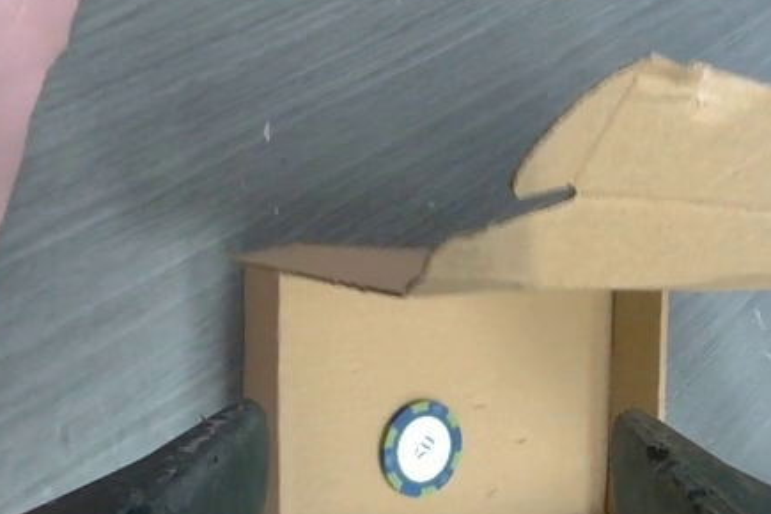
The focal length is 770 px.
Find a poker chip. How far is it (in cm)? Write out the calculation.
Pixel: (424, 436)
Edge pixels: (421, 401), (421, 495)
Size in pixels = 495 − 401 = 94 px
Real size ≈ 3.9 cm
Depth = focal length × real size ÷ size in pixels = 770 × 3.9 ÷ 94 = 31.9 cm
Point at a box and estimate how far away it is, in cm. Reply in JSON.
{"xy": [743, 188], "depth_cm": 17.9}
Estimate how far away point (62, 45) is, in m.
0.228
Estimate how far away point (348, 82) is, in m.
0.290
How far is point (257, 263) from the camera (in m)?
0.254
